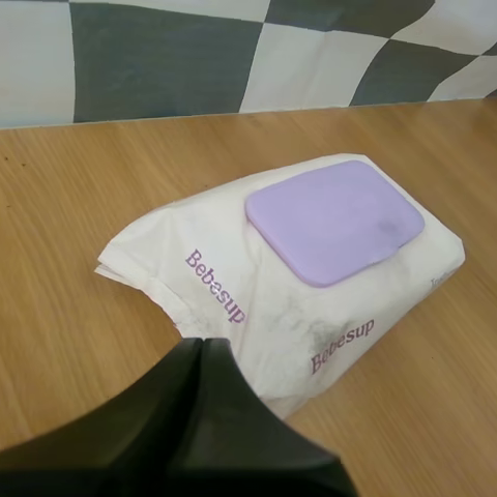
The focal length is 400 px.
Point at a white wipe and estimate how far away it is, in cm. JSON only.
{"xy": [295, 333], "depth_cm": 18.5}
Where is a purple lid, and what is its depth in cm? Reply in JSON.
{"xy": [334, 220], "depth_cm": 22.1}
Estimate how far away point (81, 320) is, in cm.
22.4
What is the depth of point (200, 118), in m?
0.360
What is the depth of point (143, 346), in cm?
22.6
